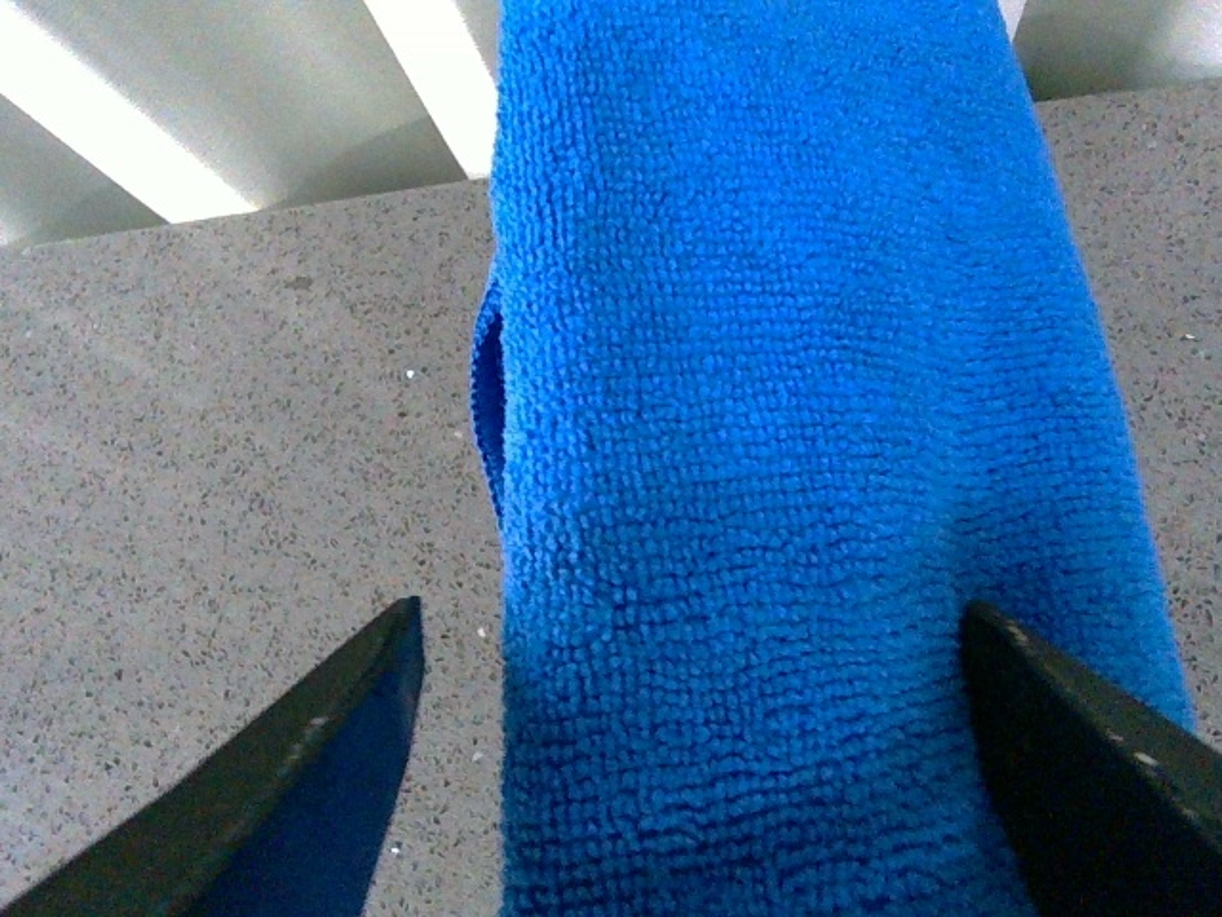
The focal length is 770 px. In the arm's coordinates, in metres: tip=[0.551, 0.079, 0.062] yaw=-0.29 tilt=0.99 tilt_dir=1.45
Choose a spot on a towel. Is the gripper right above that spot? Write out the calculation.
Towel: pixel (804, 499)
Spot straight below the gripper: (677, 630)
Gap right in the image ≈ 0.017 m
Gap up in the image ≈ 0.012 m
Image right, in the arm's axes = (cos(yaw), sin(yaw)) = (cos(-0.29), sin(-0.29)) = (0.958, -0.286)
Image up, in the arm's axes = (-sin(yaw), cos(yaw)) = (0.286, 0.958)
Move = gap right × image right + gap up × image up = 0.017 × (0.958, -0.286) + 0.012 × (0.286, 0.958) = (0.020, 0.007) m
Target = tip + move = (0.551, 0.079) + (0.020, 0.007) = (0.571, 0.086) m
Length of the move = √(0.020² + 0.007²) = 0.021 m
Lined up (within 0.02 m)? 0.021 ≥ 0.02, so no
